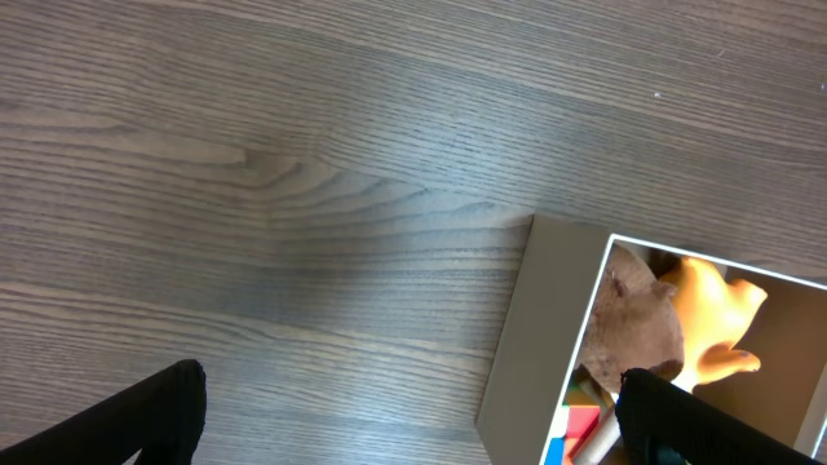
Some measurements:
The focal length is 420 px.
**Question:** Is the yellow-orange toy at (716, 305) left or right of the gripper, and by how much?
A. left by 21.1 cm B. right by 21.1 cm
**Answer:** B

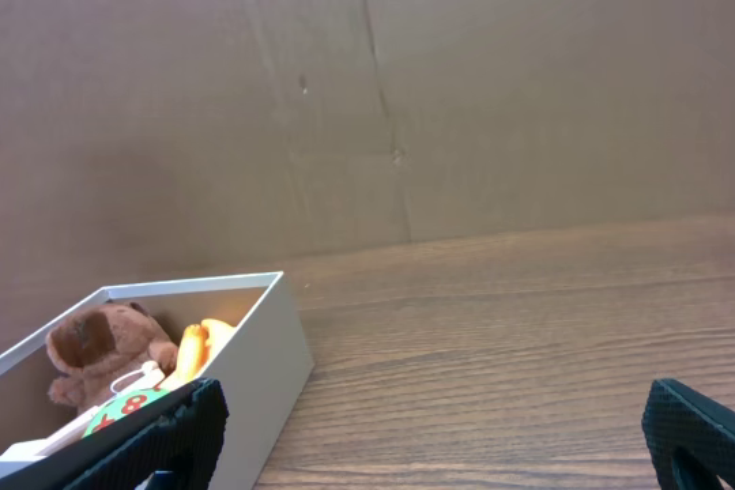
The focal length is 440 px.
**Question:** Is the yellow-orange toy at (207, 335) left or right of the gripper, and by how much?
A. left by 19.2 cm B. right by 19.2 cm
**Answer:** A

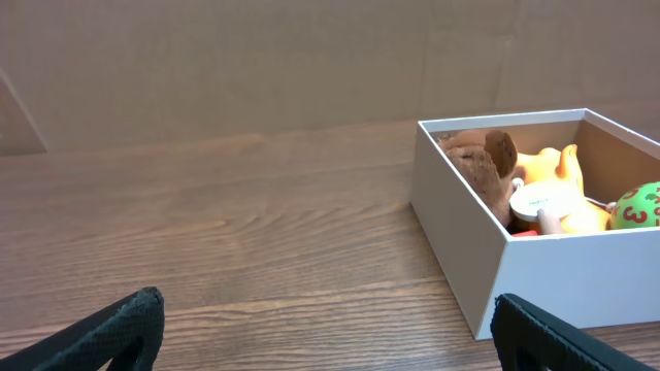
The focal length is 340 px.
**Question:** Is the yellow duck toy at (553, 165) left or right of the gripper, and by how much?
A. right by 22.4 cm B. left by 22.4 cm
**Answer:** A

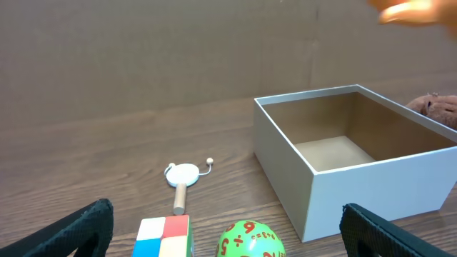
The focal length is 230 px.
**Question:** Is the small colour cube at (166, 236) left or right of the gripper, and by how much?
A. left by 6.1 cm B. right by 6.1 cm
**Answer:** A

